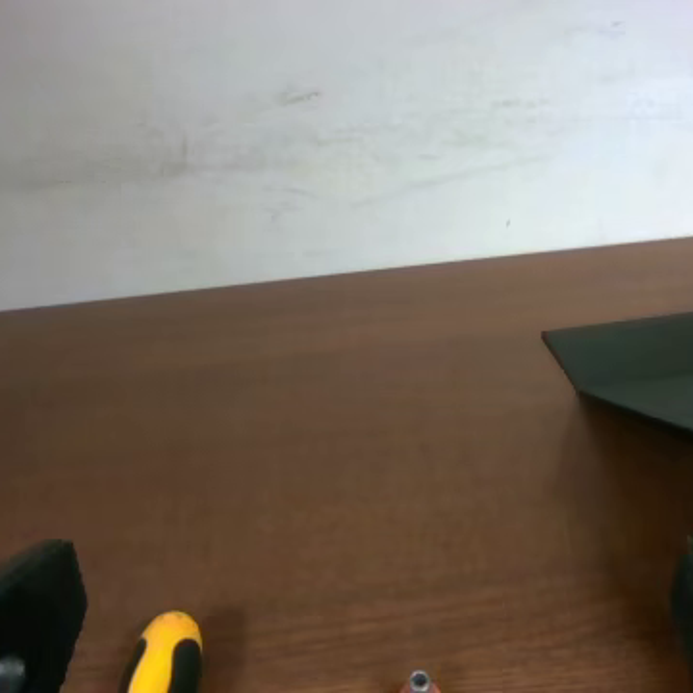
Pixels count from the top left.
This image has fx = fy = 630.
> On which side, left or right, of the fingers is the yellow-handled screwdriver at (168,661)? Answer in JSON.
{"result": "left"}
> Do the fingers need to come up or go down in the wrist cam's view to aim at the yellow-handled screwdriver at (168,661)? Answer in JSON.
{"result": "down"}
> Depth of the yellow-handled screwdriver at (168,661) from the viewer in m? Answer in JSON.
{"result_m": 0.237}
